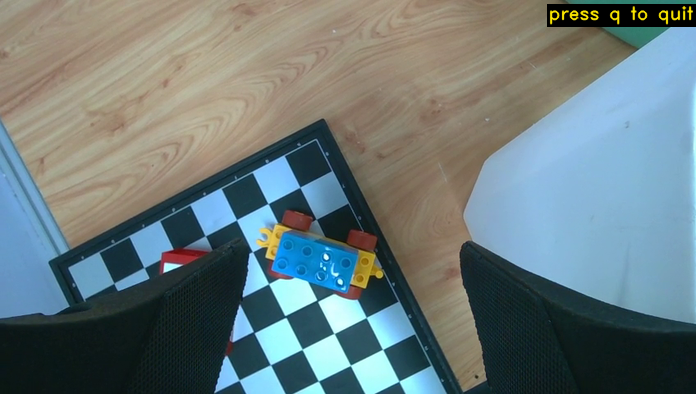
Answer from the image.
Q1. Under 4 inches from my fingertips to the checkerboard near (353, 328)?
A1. no

